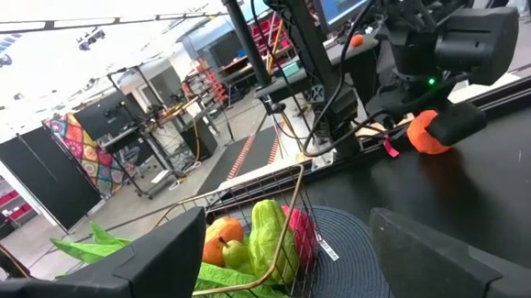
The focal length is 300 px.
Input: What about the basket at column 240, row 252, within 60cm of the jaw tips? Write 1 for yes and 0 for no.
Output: 1
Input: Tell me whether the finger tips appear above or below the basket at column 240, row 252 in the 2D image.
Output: above
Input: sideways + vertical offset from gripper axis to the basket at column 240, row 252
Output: left 3.9cm, down 17.9cm
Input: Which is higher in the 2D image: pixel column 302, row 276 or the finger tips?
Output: the finger tips
